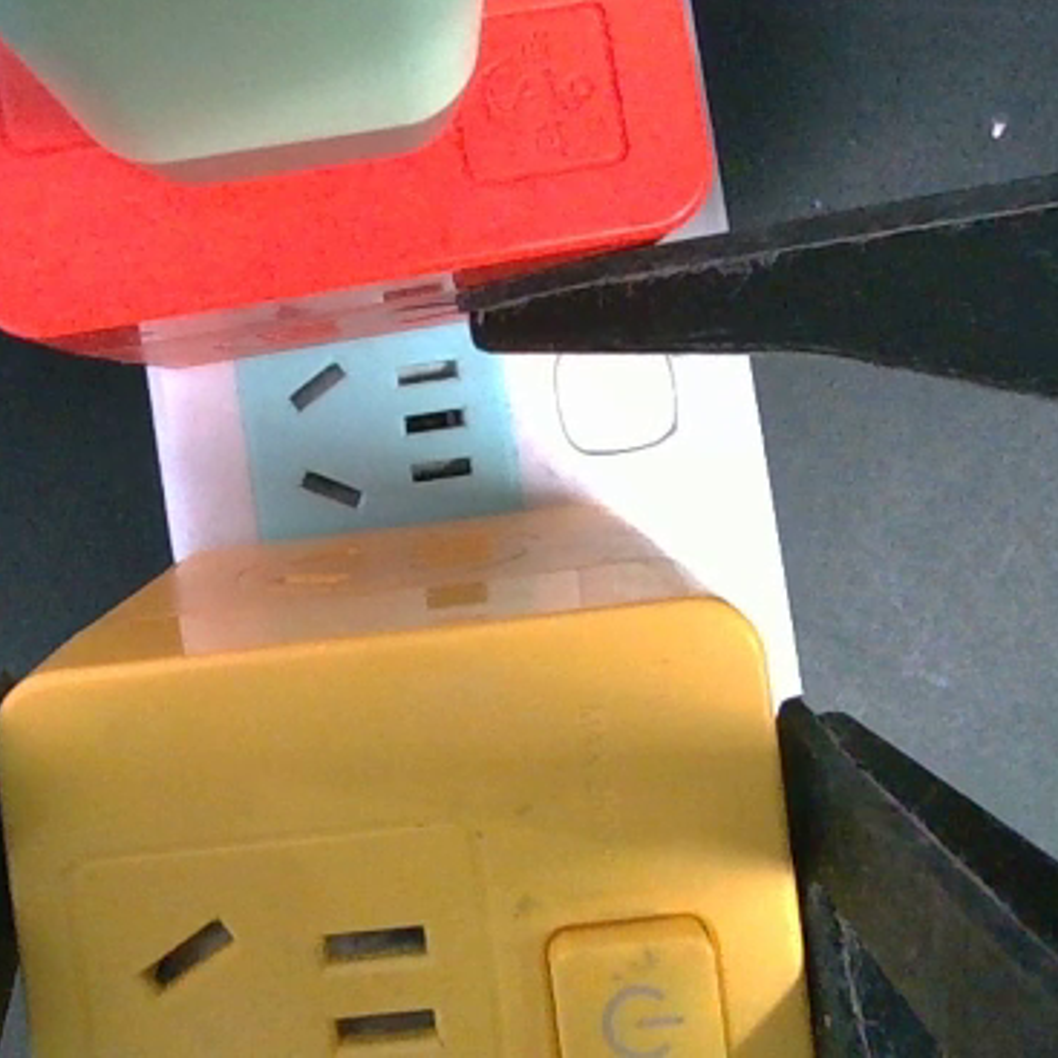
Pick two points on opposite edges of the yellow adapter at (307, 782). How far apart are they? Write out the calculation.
Actual size ≈ 5.7 cm
Edges: (1, 782), (779, 782)
Apparent size = 779 - 1 = 778 px
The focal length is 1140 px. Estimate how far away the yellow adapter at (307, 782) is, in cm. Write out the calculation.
Depth = focal length × actual size / apparent size = 1140 × 5.7 / 778 = 8.4 cm
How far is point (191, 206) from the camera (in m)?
0.088
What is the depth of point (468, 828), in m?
0.083
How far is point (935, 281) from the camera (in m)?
0.077
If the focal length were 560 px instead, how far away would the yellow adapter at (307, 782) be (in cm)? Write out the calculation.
Depth = focal length × actual size / apparent size = 560 × 5.7 / 778 = 4.1 cm
